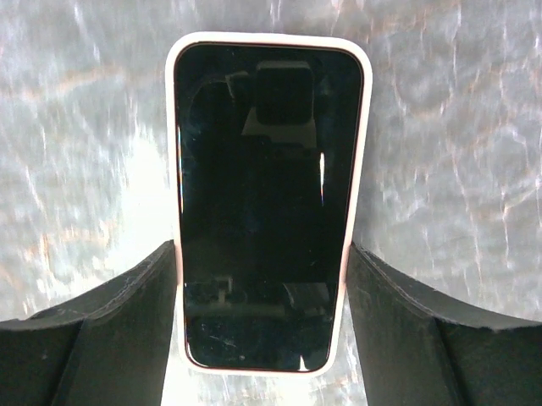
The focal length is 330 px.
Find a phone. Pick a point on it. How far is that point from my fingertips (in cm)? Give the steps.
Where the fingertips would meet: pixel (265, 250), depth ≈ 14.9 cm
Phone: pixel (268, 109), depth ≈ 12.4 cm
Forward = object depth − fingertip depth = 12.4 − 14.9 = -2.5 cm
Right of the fingertips ≈ 0.1 cm
Down from the fingertips ≈ -5.6 cm
Distance = √(forward² + right² + down²) = √((-2.5)² + 0.1² + (-5.6)²) = 6.1 cm
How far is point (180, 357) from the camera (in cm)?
17.3
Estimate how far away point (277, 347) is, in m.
0.16
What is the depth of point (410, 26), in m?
0.13
